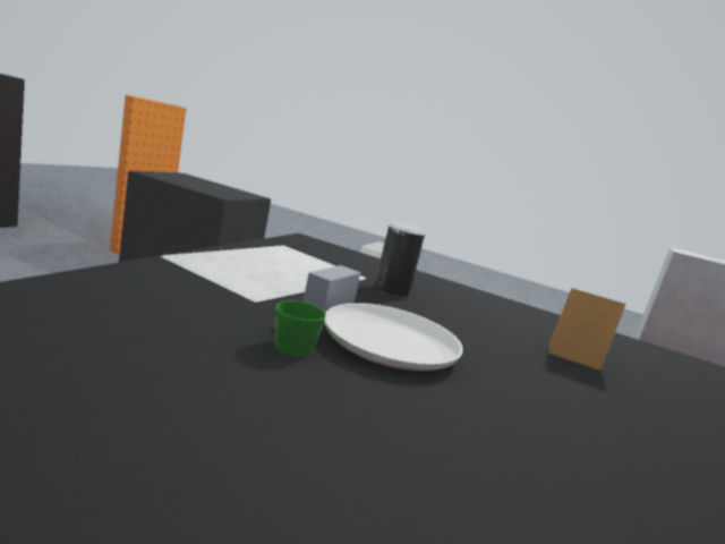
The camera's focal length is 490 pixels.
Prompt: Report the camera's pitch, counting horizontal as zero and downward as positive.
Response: ~14°

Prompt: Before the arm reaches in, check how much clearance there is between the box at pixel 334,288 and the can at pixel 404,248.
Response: ~0.111 m

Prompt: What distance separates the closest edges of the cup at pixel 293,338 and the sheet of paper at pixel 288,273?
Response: ~0.119 m

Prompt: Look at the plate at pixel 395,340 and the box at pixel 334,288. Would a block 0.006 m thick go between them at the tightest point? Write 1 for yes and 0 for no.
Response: 1

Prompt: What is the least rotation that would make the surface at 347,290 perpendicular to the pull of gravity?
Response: ~90°

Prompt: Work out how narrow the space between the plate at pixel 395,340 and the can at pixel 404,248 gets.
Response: ~0.123 m

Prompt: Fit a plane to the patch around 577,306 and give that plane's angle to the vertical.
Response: ~0°

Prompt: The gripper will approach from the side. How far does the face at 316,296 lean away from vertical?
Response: ~0°

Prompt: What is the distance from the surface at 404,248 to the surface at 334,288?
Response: ~0.192 m

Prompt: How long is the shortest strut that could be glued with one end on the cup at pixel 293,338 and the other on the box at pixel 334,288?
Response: ~0.086 m

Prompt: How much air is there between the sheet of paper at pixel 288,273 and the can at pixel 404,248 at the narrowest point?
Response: ~0.037 m

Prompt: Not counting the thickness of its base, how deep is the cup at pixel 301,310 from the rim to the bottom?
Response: ~0.041 m

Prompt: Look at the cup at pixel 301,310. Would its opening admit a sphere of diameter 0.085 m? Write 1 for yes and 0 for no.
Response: 0

